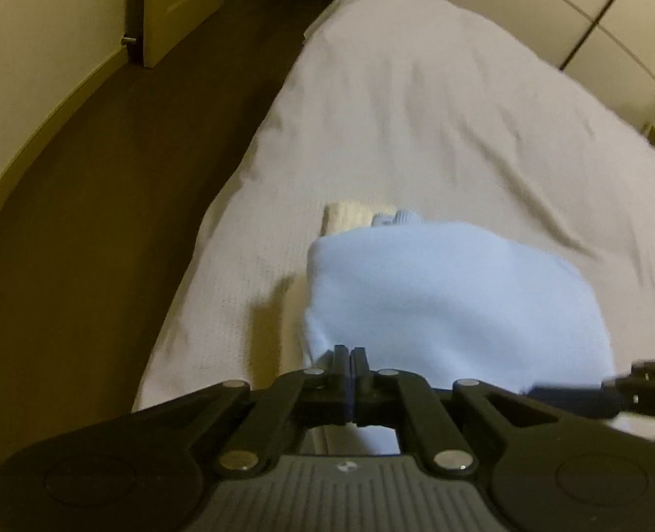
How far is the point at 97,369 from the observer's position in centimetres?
70.1

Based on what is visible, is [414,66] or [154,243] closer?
[414,66]

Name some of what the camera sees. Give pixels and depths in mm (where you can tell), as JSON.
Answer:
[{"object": "bed", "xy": [452, 116], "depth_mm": 415}, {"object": "light blue garment", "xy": [452, 297]}]

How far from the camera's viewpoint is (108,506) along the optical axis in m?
0.043

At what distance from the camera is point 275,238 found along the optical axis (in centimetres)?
26.6

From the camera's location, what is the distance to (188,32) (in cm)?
130.5

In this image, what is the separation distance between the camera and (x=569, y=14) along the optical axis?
1175mm

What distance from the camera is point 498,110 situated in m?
0.461

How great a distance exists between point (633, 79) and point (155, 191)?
2314 mm

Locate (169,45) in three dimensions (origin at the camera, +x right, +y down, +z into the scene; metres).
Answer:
(-0.658, -0.894, 1.211)

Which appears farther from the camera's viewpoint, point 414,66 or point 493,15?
point 493,15

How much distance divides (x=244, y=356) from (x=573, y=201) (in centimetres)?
45.4

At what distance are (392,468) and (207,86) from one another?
4.633ft

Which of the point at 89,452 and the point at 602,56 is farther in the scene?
the point at 602,56

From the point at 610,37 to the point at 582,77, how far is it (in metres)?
0.308

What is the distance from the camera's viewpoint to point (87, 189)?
88.9 centimetres

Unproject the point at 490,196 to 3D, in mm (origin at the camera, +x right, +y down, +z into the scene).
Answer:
(174, -76, 366)

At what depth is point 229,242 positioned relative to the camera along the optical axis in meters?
0.256
